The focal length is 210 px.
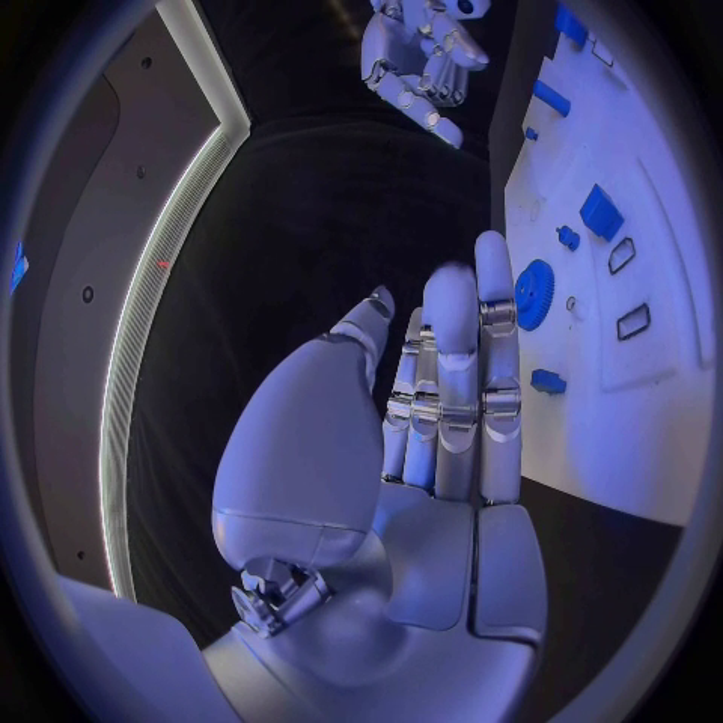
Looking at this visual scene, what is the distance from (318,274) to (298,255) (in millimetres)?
110

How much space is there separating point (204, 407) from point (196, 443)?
4.39 inches

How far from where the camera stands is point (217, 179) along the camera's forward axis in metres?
0.903

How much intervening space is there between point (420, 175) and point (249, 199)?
781mm

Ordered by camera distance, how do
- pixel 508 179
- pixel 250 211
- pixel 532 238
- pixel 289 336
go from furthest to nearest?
pixel 250 211 → pixel 289 336 → pixel 508 179 → pixel 532 238

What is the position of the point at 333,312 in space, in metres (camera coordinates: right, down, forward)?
(-0.093, -0.118, 0.586)

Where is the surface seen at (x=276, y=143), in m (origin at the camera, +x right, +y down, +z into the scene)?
(-0.519, -1.023, 0.863)

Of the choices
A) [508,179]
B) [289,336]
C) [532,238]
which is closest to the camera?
[532,238]

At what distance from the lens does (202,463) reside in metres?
0.545

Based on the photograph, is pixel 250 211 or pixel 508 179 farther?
pixel 250 211

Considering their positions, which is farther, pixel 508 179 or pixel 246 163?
pixel 246 163

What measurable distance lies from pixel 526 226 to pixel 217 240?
3.630ft

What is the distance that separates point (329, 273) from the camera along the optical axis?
0.614 m

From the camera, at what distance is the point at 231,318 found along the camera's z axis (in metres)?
0.637

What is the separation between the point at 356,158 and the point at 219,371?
2.859 feet

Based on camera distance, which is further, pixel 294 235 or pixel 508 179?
pixel 294 235

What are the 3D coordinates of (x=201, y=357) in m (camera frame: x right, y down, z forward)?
(-0.621, -0.016, 0.628)

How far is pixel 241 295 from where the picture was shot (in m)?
0.649

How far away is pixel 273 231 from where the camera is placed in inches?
27.20

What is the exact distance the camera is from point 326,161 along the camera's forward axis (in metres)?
0.741

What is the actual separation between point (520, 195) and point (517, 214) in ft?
0.099

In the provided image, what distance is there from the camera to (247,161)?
2.859 feet

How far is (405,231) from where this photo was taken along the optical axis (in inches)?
24.23
